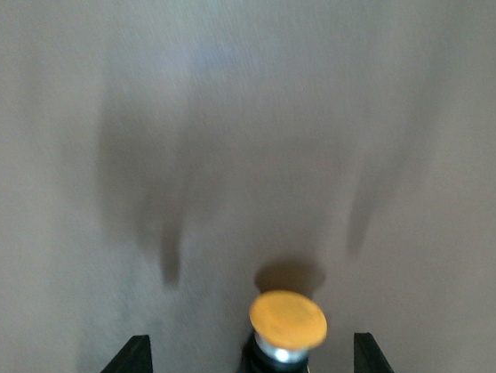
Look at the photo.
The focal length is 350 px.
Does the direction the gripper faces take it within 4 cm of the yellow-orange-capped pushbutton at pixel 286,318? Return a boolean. true
